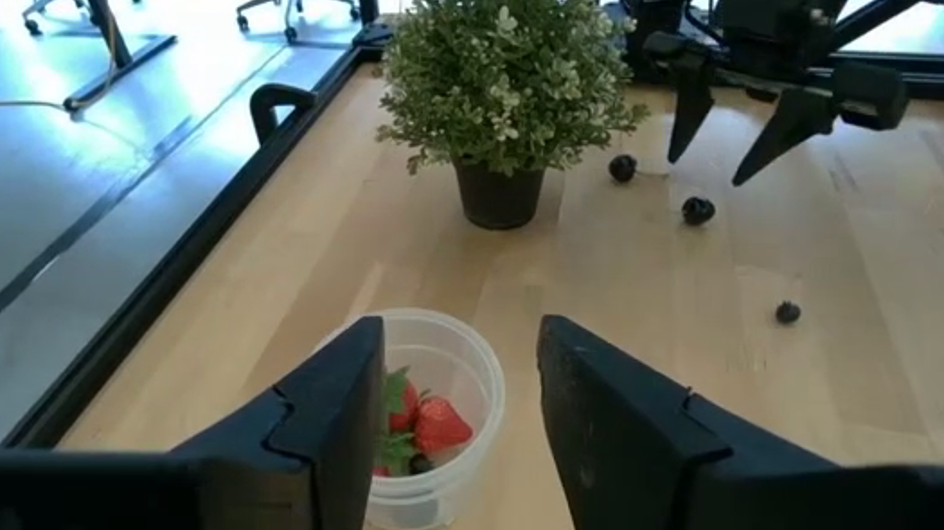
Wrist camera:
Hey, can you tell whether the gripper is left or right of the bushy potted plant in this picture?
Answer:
left
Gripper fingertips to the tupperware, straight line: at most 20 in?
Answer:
yep
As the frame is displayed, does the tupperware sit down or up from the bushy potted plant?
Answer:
down
